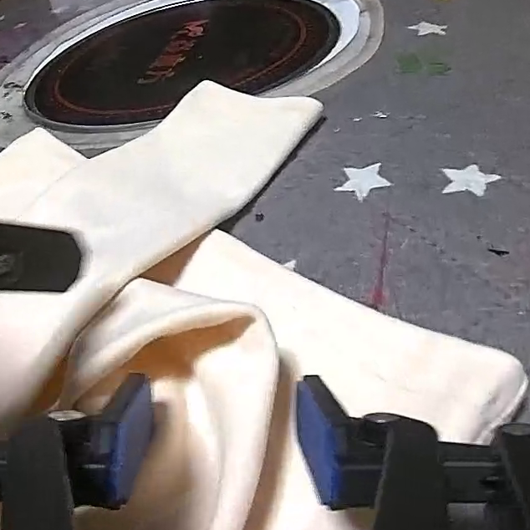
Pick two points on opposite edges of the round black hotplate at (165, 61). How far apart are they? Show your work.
Actual size ≈ 23.6 cm
Edges: (25, 100), (334, 16)
Apparent size = √((334 − 25)² + (100 − 16)²) = 320 px
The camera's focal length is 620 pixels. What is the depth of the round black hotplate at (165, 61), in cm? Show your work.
Distance = focal length × actual size / apparent size = 620 × 23.6 / 320 = 45.7 cm
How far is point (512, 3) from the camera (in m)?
0.397
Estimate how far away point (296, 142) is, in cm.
29.2
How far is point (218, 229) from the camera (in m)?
0.262
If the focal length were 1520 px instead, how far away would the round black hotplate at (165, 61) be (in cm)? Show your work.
Distance = focal length × actual size / apparent size = 1520 × 23.6 / 320 = 112.1 cm
